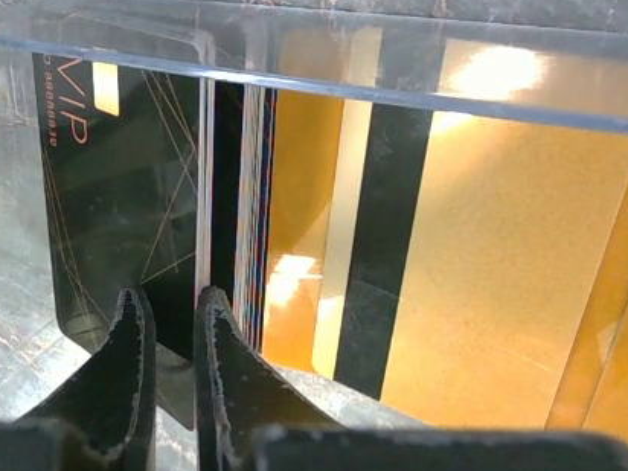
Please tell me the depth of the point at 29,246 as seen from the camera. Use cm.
I'd estimate 20.9cm.
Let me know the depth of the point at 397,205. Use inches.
Close to 5.7in.
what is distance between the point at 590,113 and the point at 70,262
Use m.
I get 0.112m.
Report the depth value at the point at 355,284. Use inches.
I'd say 6.1in.
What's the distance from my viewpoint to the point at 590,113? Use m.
Depth: 0.120m.
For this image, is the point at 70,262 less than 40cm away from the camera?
Yep
